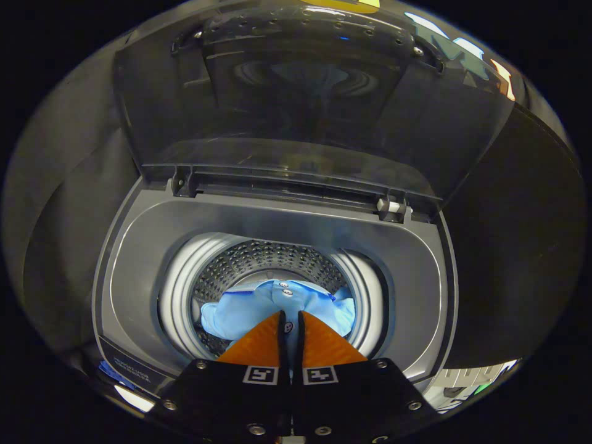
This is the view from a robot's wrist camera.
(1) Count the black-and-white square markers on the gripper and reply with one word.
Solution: Two
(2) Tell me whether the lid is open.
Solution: Yes, it's open.
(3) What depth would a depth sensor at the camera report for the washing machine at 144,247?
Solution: 6.9 in
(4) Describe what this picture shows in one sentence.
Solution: A gripper is held over a top-loading washing machine with light blue fabric in its drum.
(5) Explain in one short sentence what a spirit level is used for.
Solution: It shows whether a surface is perfectly horizontal or vertical.
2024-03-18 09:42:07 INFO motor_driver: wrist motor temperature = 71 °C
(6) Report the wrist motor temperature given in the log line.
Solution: 71 °C
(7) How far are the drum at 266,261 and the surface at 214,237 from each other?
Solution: 2.7 in
